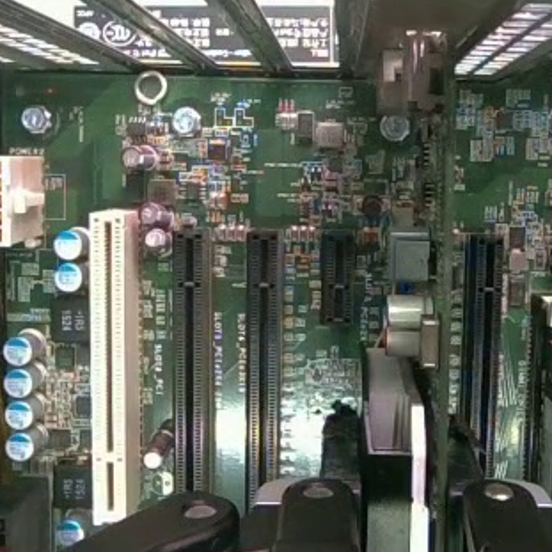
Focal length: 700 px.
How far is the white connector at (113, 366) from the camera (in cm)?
18.2
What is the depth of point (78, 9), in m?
0.124
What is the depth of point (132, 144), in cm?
19.7
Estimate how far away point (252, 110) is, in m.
0.196
